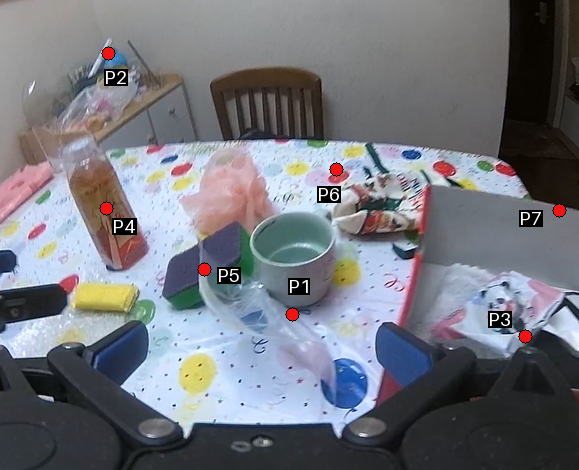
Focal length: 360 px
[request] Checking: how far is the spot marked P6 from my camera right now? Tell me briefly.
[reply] Approximately 23.3 inches.
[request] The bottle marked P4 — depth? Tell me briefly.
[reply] 15.5 inches or so.
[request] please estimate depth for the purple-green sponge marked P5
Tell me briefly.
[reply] It's roughly 11.5 inches from the lens.
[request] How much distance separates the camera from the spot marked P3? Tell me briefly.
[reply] Depth: 10.0 inches.
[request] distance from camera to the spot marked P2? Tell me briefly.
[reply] It's 44.4 inches away.
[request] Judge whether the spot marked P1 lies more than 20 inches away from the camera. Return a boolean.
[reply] False
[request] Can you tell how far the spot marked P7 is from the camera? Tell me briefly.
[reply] 11.3 inches or so.
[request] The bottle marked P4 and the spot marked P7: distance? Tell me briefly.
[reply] It comes to 20.1 inches.
